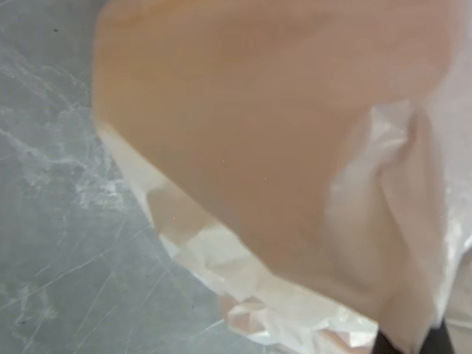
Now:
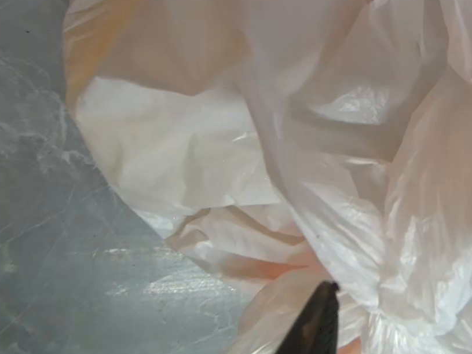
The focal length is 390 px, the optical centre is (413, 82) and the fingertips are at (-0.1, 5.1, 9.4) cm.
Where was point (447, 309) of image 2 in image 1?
out of view
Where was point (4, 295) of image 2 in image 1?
[46, 342]
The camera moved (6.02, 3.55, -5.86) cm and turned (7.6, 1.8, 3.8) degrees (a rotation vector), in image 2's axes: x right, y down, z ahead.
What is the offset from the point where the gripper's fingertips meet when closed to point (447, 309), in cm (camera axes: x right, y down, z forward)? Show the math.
In image 1: out of view, so can't triangulate
Depth by eye ≈ 12.2 cm
Right of the camera ≈ 1.1 cm
Down from the camera ≈ 6.6 cm
Offset = (right, down, depth) − fingertips = (1.1, 6.6, 12.2) − (-0.1, 5.1, 9.4) = (1.2, 1.5, 2.8) cm
If I closed now, would that point be between the fingertips? no
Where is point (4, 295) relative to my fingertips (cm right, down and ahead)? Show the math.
In image 1: (46, 342)
Lens distortion: small
With the camera's turn undone = (46, 342) rotated by (-7.6, -1.8, -3.8) degrees = (0, 464)
Parallax in y = 464 − 295 = 169 px
Pixels from centre = 464 − 82 = 382 px
Depth = (focal length × move down − pixels from centre × move ahead) ÷ parallax = (390 × 3.55 − 382 × (-5.86)) ÷ 169 = (1384.5 − (-2238.52)) ÷ 169 = 3623.02 ÷ 169 = 21.4 cm
Right of the camera ≈ -22.4 cm
Down from the camera ≈ 11.0 cm
Offset = (right, down, depth) − fingertips = (-22.4, 11.0, 21.4) − (-0.1, 5.1, 9.4) = (-22.3, 5.9, 12.0) cm
If I closed now, would that point be between the fingertips? no
